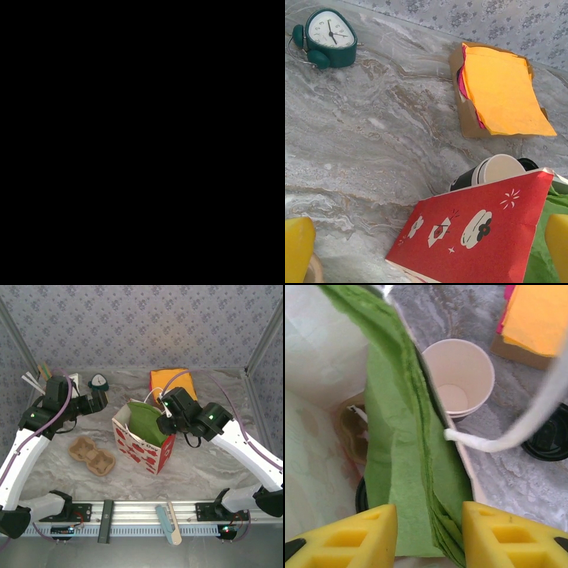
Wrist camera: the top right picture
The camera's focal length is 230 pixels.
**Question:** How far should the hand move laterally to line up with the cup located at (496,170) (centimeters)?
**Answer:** My estimate is 10.3 cm right.

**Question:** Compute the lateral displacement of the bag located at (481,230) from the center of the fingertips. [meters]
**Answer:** About 0.048 m right.

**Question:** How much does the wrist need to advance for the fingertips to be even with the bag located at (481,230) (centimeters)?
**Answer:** Something like 8.3 cm.

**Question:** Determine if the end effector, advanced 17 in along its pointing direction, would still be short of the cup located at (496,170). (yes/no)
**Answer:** no

